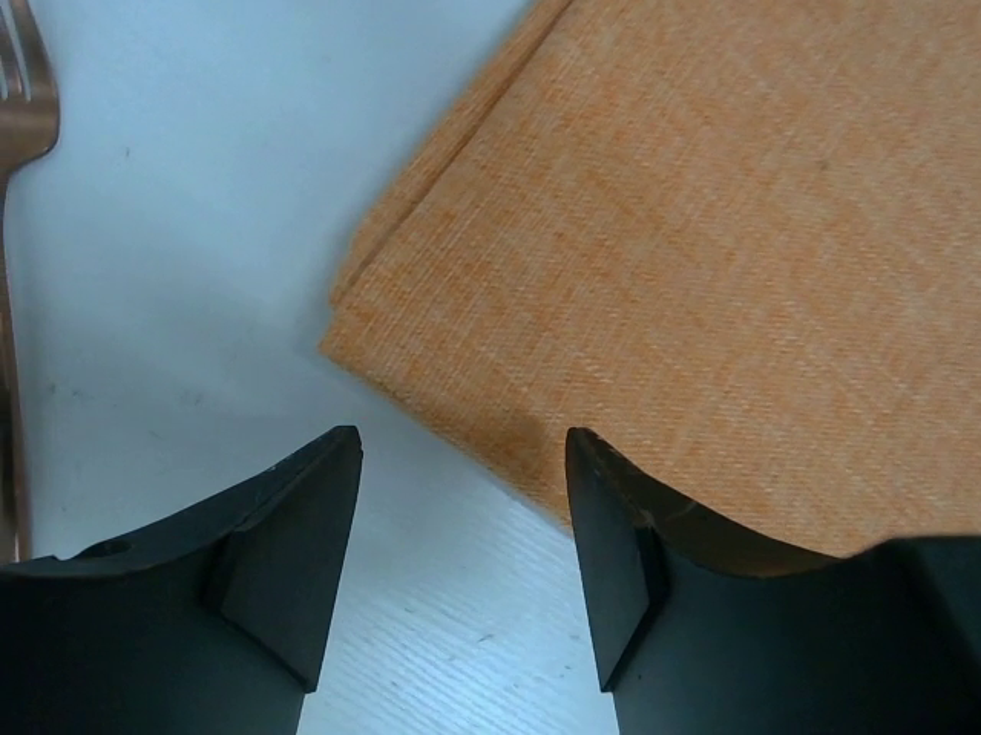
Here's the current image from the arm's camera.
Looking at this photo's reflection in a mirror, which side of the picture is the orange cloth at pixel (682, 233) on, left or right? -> Left
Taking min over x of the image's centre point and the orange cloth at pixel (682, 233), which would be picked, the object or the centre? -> The centre
